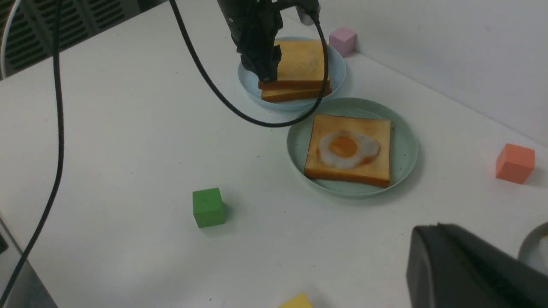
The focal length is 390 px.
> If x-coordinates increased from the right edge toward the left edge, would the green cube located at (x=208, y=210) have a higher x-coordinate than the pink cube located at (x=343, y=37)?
yes
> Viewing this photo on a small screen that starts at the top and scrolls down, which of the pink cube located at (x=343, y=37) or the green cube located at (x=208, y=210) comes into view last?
the green cube
